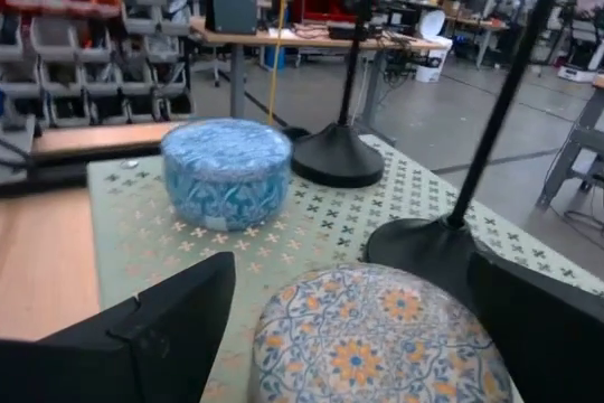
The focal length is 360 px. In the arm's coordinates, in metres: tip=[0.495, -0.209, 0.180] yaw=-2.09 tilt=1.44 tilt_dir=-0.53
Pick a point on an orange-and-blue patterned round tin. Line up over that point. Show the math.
Orange-and-blue patterned round tin: pixel (375, 329)
Where the gripper would land: (336, 350)
Offset right in the picture ≈ 0.003 m
Offset up in the picture ≈ -0.026 m, ignoring height (the point only appears above the landing spot because of the viewpoint)
Picture right, in the arm's axes = (cos(yaw), sin(yaw)) = (cos(-2.09), sin(-2.09)) = (-0.496, -0.868)
Picture up, in the arm's axes = (-sin(yaw), cos(yaw)) = (0.868, -0.496)
Move = offset right · picture right + offset up · picture up = 0.003 · (-0.496, -0.868) + (-0.026) · (0.868, -0.496) = (-0.024, 0.010) m
New position = tip + move = (0.495, -0.209) + (-0.024, 0.010) = (0.471, -0.199) m
Length of the move = √((-0.024)² + 0.010²) = 0.026 m
Lined up already (within 0.02 m)? 0.026 ≥ 0.02, so no
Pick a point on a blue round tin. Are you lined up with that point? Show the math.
Blue round tin: pixel (224, 168)
Where the gripper would land: (336, 350)
Offset right in the picture ≈ -0.051 m
Offset up in the picture ≈ 0.059 m
Picture right, in the arm's axes = (cos(yaw), sin(yaw)) = (cos(-2.09), sin(-2.09)) = (-0.496, -0.868)
Picture up, in the arm's axes = (-sin(yaw), cos(yaw)) = (0.868, -0.496)
Move = offset right · picture right + offset up · picture up = -0.051 · (-0.496, -0.868) + 0.059 · (0.868, -0.496) = (0.077, 0.015) m
New position = tip + move = (0.495, -0.209) + (0.077, 0.015) = (0.572, -0.194) m
Length of the move = √(0.077² + 0.015²) = 0.078 m
Lined up (within 0.02 m)? 0.078 ≥ 0.02, so no
